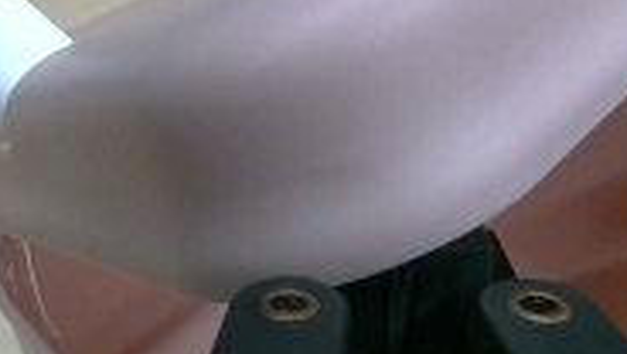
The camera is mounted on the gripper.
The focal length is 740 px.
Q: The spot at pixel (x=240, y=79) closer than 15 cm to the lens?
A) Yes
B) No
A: A
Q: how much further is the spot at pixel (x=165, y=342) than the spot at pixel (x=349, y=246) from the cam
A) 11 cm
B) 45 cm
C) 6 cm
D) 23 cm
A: D
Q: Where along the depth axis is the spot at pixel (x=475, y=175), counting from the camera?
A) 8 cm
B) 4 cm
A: A
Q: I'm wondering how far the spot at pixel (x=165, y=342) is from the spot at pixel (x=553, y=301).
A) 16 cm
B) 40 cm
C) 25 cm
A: C
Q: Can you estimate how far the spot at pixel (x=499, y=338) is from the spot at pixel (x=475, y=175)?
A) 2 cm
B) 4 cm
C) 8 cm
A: A
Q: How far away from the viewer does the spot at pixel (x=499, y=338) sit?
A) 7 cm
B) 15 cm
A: A
